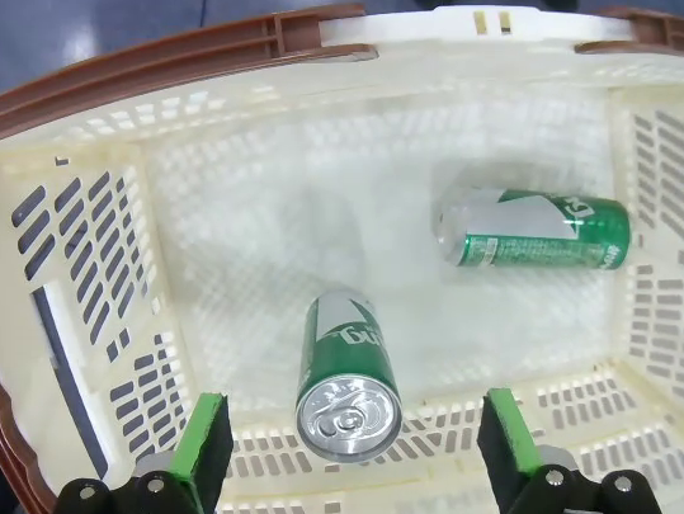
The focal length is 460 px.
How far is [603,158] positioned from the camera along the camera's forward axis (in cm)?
31.4

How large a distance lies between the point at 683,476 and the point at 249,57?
0.32 metres

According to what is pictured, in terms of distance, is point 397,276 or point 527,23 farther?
point 397,276

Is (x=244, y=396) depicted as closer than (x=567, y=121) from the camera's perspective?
No

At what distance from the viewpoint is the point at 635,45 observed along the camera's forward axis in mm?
110

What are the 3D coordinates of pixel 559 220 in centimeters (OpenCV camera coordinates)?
(14.0, -2.4, 27.5)

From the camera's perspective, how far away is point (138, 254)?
0.28 meters

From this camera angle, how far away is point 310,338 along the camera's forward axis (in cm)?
27.0

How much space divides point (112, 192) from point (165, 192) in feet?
0.18

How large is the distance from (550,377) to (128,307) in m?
0.33

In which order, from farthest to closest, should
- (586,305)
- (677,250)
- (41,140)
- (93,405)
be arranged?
1. (586,305)
2. (677,250)
3. (93,405)
4. (41,140)

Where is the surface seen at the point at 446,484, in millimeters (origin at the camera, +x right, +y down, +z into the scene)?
(67, 141, 259)

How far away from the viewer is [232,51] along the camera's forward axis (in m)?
0.10

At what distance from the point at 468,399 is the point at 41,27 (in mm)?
1427

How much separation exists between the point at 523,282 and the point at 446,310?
6.5 cm

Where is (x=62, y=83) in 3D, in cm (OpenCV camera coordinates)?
(-7.5, -4.8, 10.2)

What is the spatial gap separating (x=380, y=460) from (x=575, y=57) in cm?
26.5

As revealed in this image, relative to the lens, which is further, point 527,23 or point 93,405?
point 93,405

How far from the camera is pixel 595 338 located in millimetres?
350

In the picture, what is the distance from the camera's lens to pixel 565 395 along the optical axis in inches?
12.90

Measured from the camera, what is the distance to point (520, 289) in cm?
33.7

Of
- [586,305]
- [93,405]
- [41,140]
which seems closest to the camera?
[41,140]

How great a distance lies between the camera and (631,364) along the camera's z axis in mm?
326
